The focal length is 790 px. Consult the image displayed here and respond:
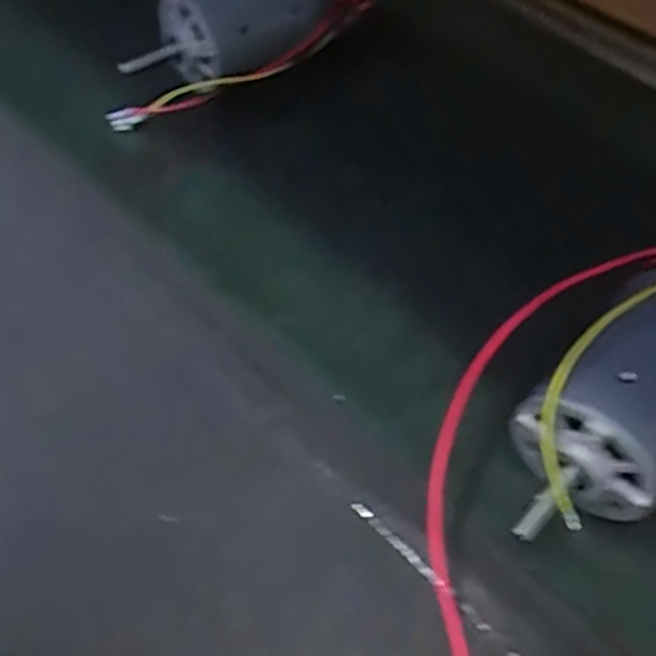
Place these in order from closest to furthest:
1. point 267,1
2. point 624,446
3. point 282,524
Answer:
point 624,446 → point 282,524 → point 267,1

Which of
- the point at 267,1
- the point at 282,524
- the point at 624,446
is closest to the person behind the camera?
the point at 624,446

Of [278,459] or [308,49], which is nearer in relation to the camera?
[278,459]

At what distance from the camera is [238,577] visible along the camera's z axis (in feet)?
1.401

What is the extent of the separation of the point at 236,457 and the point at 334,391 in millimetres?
72

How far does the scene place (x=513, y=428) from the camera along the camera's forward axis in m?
0.446

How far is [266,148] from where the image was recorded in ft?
1.896

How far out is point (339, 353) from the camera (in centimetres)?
50.1

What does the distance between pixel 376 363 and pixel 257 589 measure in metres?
0.153

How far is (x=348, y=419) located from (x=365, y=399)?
0.017m

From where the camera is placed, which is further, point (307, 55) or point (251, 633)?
point (307, 55)

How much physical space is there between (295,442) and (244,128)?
0.246 m

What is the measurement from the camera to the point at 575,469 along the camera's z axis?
417 millimetres

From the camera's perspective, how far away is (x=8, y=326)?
2.996 ft

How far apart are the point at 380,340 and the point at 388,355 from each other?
0.011 m

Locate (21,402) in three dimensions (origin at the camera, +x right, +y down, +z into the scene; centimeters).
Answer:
(-40.4, 9.8, 103.3)

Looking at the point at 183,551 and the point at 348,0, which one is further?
the point at 348,0

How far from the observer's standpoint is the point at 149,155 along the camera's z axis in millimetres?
611

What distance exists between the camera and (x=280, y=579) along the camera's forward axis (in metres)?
0.426

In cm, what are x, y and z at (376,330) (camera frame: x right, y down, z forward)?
(3.1, 0.1, 51.0)

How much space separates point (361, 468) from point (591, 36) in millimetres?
438

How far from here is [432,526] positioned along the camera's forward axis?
0.334 metres

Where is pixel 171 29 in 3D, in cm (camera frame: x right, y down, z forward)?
(-11.8, -22.5, 58.7)
